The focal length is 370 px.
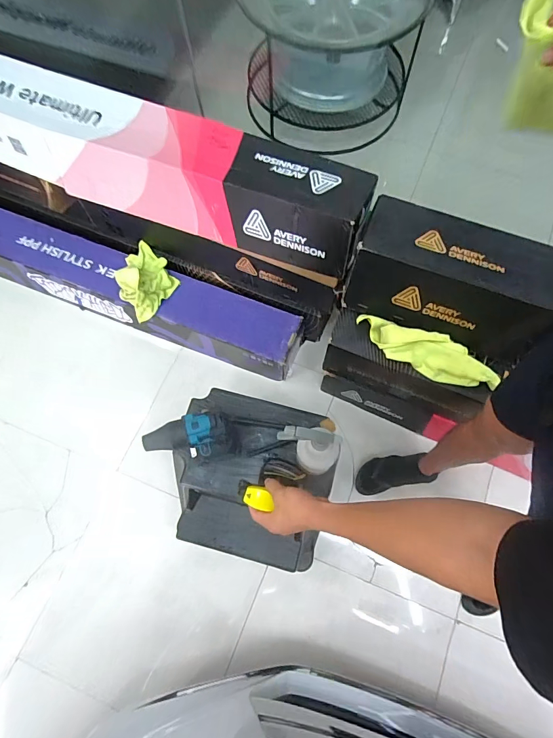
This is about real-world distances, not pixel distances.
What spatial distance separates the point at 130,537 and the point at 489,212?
193.8cm

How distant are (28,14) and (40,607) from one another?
6.060 feet

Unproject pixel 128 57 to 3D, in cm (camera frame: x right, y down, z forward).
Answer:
(-40.4, -85.3, 109.7)

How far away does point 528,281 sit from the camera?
83.5 cm

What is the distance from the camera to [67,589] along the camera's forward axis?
117.4cm

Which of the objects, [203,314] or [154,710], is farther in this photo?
[203,314]

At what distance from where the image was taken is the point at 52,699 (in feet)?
3.448

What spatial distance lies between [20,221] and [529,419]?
1.722 meters

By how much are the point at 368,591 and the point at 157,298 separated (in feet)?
3.920

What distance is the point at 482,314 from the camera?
2.897ft

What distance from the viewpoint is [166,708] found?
80.5cm

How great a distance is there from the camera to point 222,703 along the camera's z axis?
78.9 cm

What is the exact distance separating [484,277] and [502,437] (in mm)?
365

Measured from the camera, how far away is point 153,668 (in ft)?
3.495

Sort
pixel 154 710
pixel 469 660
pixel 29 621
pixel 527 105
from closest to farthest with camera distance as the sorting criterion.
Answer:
pixel 527 105
pixel 154 710
pixel 469 660
pixel 29 621

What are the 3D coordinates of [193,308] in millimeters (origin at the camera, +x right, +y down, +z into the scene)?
(-279, -202, 1295)

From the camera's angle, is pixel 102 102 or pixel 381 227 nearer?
pixel 381 227

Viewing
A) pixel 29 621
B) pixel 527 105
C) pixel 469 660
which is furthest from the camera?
pixel 29 621

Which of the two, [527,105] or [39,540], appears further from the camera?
[39,540]

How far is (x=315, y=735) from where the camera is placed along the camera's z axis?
2.014ft

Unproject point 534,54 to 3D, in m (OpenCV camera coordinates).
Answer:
(0.311, -0.377, 0.462)

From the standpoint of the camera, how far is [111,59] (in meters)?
1.127

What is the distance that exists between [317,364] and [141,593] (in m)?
0.989
